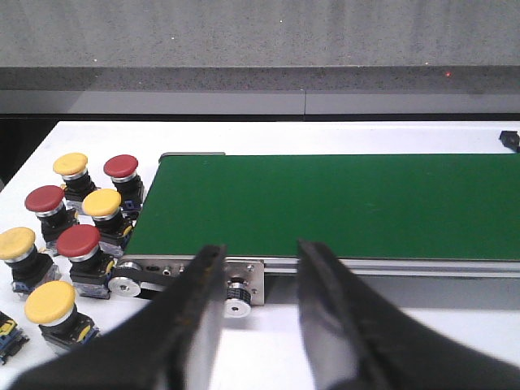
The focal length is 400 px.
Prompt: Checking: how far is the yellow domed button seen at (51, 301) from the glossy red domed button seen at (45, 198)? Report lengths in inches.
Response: 5.2 inches

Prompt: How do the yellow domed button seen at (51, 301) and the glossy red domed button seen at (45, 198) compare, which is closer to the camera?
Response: the yellow domed button

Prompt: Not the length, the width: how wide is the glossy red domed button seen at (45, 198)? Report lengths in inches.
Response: 1.4 inches

